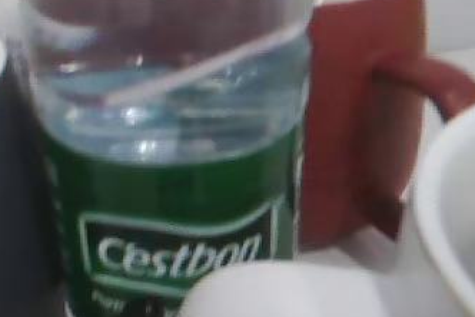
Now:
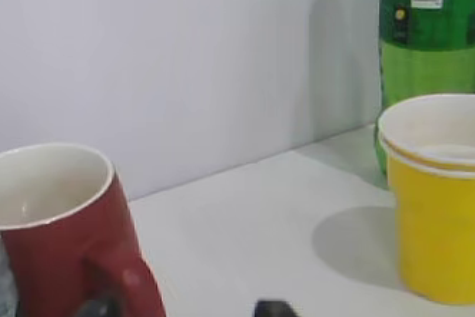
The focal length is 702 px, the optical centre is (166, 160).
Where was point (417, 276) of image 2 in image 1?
out of view
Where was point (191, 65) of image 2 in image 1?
out of view
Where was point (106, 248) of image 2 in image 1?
[410, 62]
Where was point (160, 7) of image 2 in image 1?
out of view
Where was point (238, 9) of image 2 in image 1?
out of view
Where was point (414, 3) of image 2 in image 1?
out of view
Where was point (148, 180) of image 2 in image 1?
hidden
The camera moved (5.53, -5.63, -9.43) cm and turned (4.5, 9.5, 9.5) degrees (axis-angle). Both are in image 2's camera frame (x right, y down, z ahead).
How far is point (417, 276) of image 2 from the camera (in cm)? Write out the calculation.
In image 1: out of view, so can't triangulate
Estimated depth ≈ 34.4 cm
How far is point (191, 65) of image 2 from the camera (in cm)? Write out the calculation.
In image 1: out of view, so can't triangulate
Estimated depth ≈ 44.5 cm
